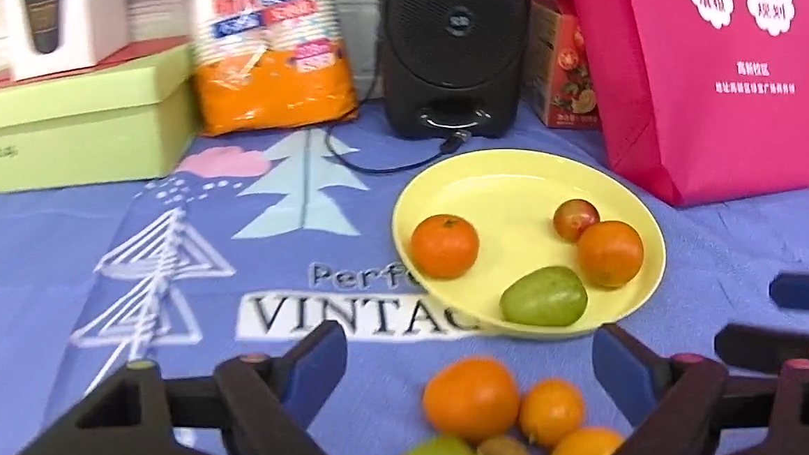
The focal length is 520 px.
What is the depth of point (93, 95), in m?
0.323
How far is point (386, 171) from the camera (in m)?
0.414
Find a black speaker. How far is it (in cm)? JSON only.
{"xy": [457, 7], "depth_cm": 40.8}
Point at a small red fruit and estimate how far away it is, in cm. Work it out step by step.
Location: (575, 220)
Edge pixels: (557, 233), (590, 204)
Size in pixels = sqrt((590 - 557)^2 + (233 - 204)^2) = 44 px
Real size: about 3.1 cm
Distance = focal length * real size / size in pixels = 520 * 3.1 / 44 = 36.6 cm
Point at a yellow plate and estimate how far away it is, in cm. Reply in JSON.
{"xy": [484, 192], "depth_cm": 40.2}
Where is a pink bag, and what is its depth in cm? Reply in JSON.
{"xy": [693, 10], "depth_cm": 39.7}
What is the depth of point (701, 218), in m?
0.403
